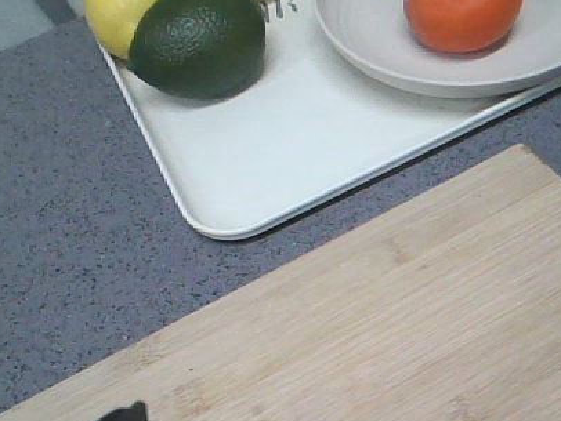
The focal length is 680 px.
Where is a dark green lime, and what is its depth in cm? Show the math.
Location: (199, 37)
Opposite edges: (131, 44), (264, 44)
Apparent span = 264 − 131 = 133 px
Actual span ≈ 8.0 cm
Depth = focal length × actual span ÷ apparent span = 680 × 8.0 ÷ 133 = 40.9 cm
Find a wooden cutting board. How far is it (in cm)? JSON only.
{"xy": [377, 413], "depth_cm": 30.0}
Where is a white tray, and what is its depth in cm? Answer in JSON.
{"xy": [252, 160], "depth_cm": 41.7}
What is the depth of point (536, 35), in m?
0.45
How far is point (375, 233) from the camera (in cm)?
35.6
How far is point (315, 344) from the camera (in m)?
0.32
